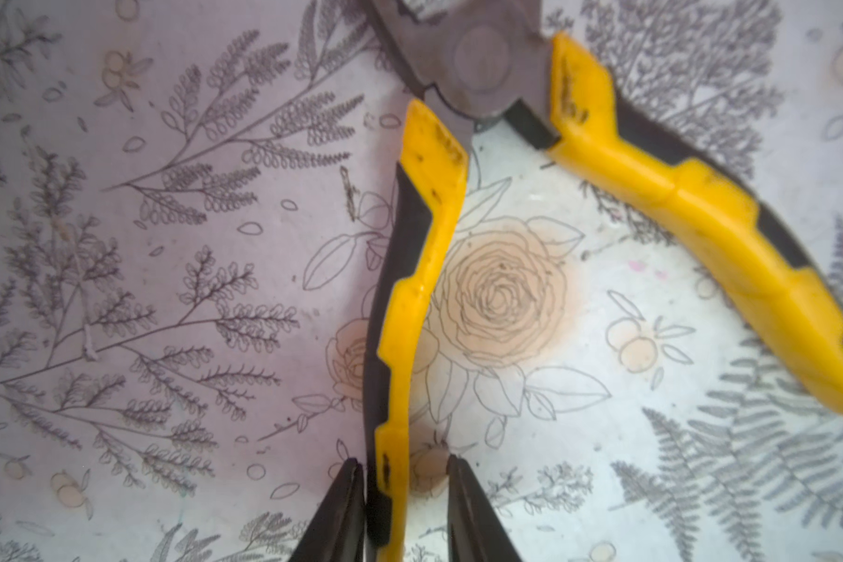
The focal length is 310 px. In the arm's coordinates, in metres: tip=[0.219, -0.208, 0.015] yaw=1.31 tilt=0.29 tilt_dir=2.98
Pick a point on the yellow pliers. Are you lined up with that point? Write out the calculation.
Yellow pliers: at (474, 59)
Where the gripper would land: (415, 469)
Gap right in the picture ≈ 0.013 m
Gap up in the picture ≈ 0.100 m
Picture right, in the arm's axes = (cos(yaw), sin(yaw)) = (cos(1.31), sin(1.31)) = (0.258, 0.966)
Picture up, in the arm's axes = (-sin(yaw), cos(yaw)) = (-0.966, 0.258)
Move = gap right * picture right + gap up * picture up = 0.013 * (0.258, 0.966) + 0.100 * (-0.966, 0.258) = (-0.093, 0.038) m
New position = tip + move = (0.219, -0.208) + (-0.093, 0.038) = (0.126, -0.170) m
Distance to move = sqrt((-0.093)^2 + 0.038^2) = 0.100 m
Lined up (within 0.02 m)? 0.100 >= 0.02, so no
